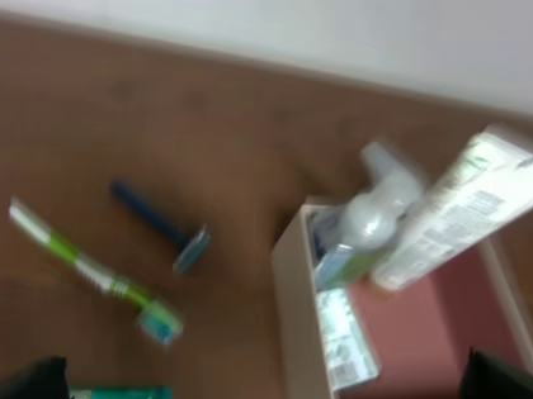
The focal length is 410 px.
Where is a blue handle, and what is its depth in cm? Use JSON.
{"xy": [119, 189], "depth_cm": 40.8}
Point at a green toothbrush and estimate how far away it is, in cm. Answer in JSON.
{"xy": [159, 322], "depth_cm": 35.3}
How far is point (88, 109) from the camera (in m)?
0.459
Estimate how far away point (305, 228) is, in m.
0.341
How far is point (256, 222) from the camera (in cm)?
44.3
